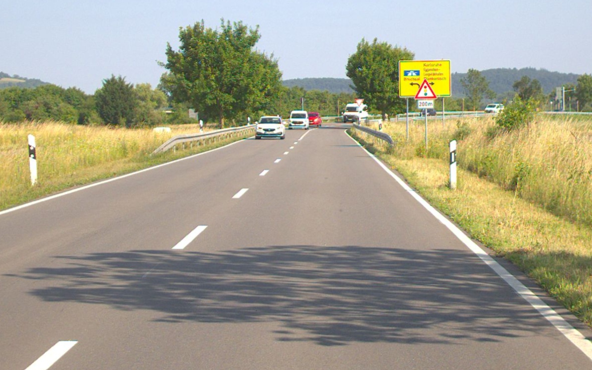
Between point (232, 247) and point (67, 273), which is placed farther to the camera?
point (232, 247)

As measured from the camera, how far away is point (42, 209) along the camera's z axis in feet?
89.9

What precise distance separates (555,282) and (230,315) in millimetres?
3616

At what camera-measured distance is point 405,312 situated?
13244 millimetres

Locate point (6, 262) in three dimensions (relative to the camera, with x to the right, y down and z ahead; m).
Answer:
(-2.97, 0.79, 17.68)

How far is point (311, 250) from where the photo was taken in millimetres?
19365

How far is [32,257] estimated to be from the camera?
18385 millimetres

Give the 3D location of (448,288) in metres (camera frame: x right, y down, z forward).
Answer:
(1.36, 0.91, 15.17)

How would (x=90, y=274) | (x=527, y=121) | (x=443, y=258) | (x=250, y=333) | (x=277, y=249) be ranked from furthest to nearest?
(x=527, y=121) → (x=277, y=249) → (x=443, y=258) → (x=90, y=274) → (x=250, y=333)

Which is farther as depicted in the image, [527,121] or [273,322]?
[527,121]

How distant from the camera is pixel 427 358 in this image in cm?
1077

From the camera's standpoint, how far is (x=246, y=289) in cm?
1506

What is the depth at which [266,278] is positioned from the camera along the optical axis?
52.5 feet

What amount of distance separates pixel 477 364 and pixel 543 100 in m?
42.1

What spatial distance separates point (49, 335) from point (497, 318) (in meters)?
3.37

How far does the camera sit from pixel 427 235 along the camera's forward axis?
2165cm

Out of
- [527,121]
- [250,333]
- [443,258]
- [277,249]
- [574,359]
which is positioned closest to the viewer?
[574,359]

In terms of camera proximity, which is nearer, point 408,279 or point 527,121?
point 408,279

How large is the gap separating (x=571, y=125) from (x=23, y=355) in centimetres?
3315

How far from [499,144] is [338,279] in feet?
119

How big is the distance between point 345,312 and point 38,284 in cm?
347

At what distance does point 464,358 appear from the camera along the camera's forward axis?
1081 centimetres

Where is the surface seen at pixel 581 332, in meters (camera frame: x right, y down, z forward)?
(2.02, 1.04, 12.10)
